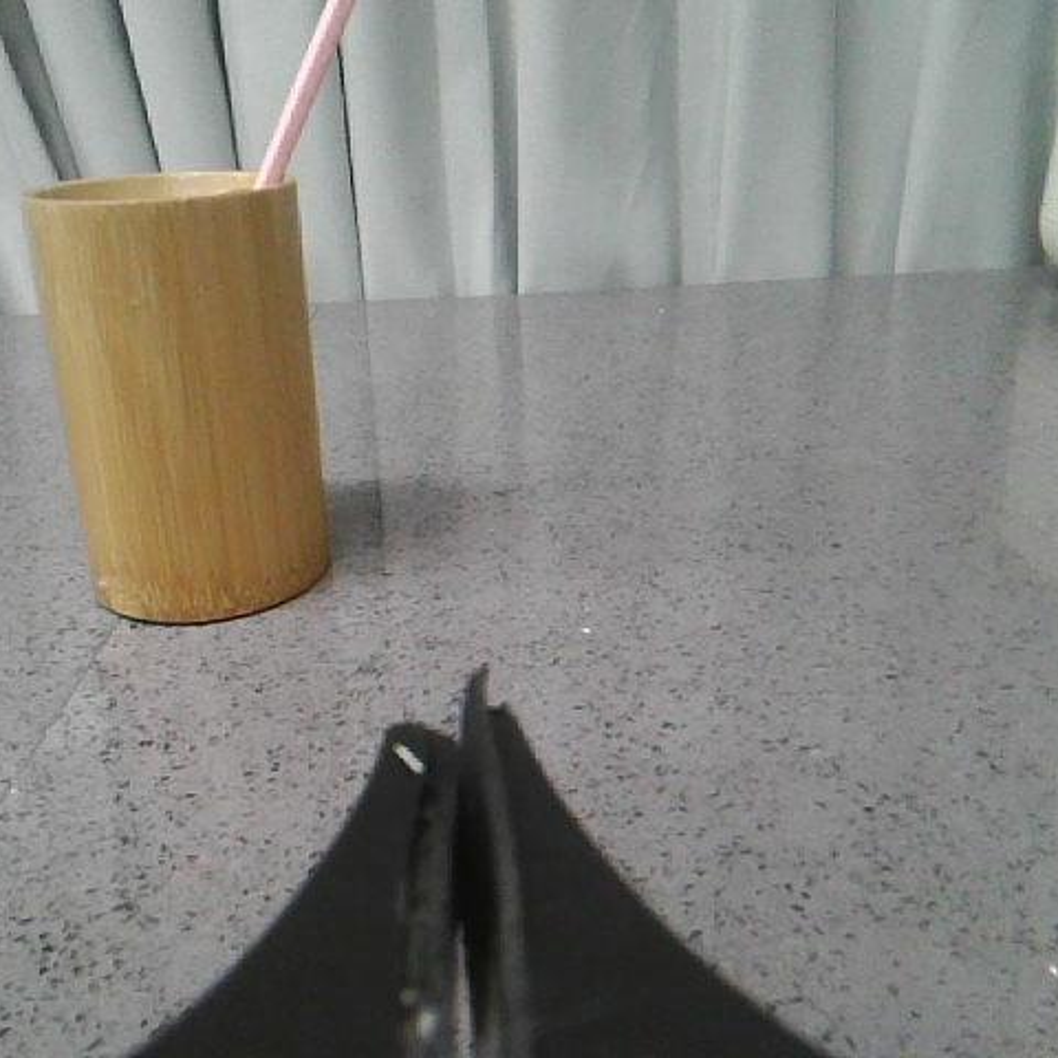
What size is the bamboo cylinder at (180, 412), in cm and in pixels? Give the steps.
Real span ~ 14.9 cm
Opposite edges: (158, 175), (201, 620)
Apparent span = sqrt((201 - 158)**2 + (620 - 175)**2) = 447 px
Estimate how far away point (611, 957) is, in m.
0.071
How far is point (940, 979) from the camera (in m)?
0.202
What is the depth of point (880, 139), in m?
0.704
